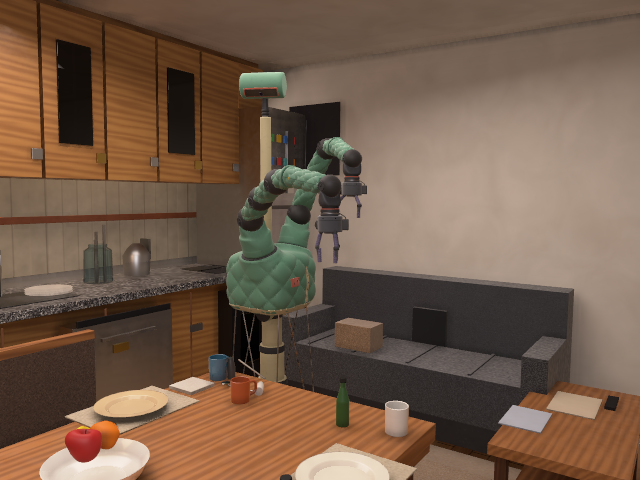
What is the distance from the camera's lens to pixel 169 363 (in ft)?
11.755

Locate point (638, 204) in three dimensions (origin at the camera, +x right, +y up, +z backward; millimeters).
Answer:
(1945, 217, -3296)

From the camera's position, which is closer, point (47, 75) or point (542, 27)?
point (47, 75)

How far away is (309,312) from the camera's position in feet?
13.258

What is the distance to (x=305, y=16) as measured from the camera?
3350mm

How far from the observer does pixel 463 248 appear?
3.928 meters

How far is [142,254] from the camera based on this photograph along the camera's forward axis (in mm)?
3919

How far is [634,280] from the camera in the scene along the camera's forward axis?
333.3 centimetres

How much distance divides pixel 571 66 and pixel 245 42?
7.316 feet

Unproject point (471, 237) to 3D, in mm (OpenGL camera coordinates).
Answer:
(1092, 18, -3890)

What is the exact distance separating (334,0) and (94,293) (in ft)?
7.322

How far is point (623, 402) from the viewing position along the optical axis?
2.822m

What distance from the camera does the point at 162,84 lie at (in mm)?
3690

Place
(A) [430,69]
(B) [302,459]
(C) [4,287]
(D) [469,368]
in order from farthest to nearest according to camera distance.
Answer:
1. (A) [430,69]
2. (C) [4,287]
3. (D) [469,368]
4. (B) [302,459]

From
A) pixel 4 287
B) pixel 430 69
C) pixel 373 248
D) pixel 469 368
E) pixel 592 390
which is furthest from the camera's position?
pixel 373 248

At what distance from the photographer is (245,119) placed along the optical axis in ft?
14.087

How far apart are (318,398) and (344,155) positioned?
979 mm

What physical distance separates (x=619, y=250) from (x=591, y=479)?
172.6 centimetres

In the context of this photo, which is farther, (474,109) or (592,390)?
(474,109)

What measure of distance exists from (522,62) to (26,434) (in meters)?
3.570

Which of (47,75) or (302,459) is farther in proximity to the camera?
(47,75)

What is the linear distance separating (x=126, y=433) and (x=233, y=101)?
302.4cm

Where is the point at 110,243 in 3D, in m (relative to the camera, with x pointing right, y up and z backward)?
(-1.657, -0.028, -4.269)
